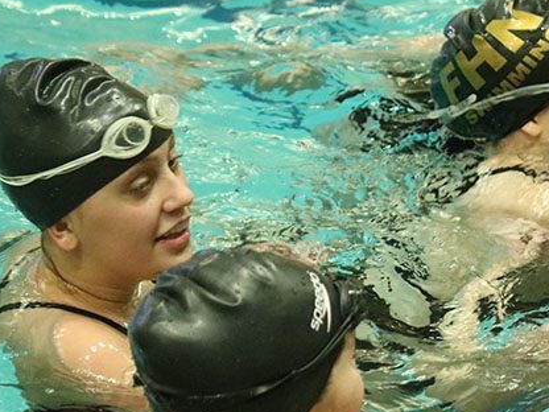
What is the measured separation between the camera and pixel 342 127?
21.0 feet

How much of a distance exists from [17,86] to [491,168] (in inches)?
81.0

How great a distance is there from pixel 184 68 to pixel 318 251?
2.14m

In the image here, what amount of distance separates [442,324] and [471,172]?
918 mm

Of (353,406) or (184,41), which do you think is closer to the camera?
(353,406)

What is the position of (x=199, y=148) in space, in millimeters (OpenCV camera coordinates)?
(-361, -279, 6562)

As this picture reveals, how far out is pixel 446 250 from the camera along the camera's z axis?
16.8ft

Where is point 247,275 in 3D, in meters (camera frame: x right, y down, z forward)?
(-0.06, 0.14, 2.77)

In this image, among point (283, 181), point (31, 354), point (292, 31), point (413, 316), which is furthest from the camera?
point (292, 31)

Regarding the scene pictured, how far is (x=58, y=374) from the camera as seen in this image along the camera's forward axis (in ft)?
13.0

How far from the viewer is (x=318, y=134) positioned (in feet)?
21.3

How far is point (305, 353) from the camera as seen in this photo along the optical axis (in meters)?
2.76

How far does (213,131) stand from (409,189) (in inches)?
57.8

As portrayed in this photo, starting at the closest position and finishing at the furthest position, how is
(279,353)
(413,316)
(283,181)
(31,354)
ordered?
(279,353)
(31,354)
(413,316)
(283,181)

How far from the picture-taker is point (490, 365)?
413 centimetres

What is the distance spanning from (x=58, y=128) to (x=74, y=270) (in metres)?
0.45

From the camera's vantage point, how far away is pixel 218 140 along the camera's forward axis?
262 inches

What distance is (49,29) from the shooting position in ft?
26.2

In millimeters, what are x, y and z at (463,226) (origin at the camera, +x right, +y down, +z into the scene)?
(742, 79, 5184)

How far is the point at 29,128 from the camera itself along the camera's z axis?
4011 millimetres

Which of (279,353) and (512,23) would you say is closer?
(279,353)

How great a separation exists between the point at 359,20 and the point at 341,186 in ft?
8.53

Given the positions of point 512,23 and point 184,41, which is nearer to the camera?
point 512,23
